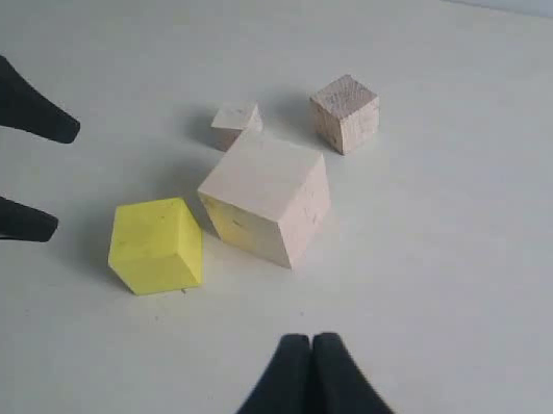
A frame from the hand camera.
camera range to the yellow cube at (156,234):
0.430 m
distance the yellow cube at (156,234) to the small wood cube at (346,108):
0.217 m
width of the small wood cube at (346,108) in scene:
0.071 m
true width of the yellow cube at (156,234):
0.081 m
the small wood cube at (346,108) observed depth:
0.501 m
